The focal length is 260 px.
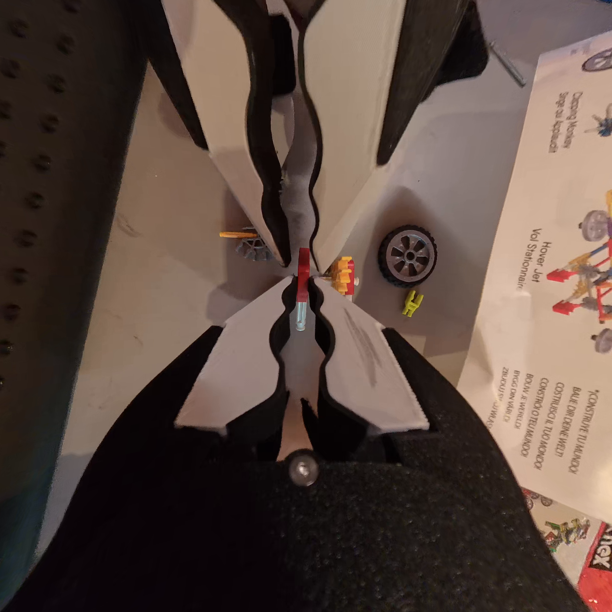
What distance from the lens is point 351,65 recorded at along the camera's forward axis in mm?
68

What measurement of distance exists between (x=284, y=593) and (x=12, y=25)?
0.265 m

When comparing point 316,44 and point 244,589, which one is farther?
point 316,44

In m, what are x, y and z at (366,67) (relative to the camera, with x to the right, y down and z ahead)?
(0.016, -0.062, 0.067)

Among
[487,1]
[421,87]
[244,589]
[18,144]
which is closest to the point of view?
[244,589]

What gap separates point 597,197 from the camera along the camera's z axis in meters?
0.080

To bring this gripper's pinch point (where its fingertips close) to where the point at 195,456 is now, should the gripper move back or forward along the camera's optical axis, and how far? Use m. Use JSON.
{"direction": "back", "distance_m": 0.095}

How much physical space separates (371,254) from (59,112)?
20.6 cm

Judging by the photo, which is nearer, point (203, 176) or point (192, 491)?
point (192, 491)

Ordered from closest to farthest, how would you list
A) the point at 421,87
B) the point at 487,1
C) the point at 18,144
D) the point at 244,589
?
the point at 244,589, the point at 421,87, the point at 18,144, the point at 487,1

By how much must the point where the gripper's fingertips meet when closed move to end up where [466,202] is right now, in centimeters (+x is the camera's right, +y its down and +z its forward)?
(12.5, -6.6, 4.8)

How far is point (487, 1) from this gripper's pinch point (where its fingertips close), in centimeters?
25.3

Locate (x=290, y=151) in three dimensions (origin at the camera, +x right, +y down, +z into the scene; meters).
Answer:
(-0.011, -0.109, 0.181)

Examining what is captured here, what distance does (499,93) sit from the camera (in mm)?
197

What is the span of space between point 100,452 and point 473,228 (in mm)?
249

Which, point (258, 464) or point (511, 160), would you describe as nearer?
point (258, 464)

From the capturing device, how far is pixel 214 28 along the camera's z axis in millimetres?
72

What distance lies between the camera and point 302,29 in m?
0.066

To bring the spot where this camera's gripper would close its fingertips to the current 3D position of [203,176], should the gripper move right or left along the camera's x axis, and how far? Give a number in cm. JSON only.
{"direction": "left", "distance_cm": 7.0}

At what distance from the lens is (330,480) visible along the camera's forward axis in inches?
1.97

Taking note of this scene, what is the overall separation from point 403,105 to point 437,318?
0.169 meters

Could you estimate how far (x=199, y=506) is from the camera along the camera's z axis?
0.151 ft

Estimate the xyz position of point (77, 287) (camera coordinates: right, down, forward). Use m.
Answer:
(-0.142, -0.012, 0.160)

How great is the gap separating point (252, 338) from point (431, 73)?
90 millimetres

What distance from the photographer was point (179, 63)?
81 mm

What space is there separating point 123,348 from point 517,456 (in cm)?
21.5

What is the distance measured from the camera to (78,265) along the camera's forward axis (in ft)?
0.517
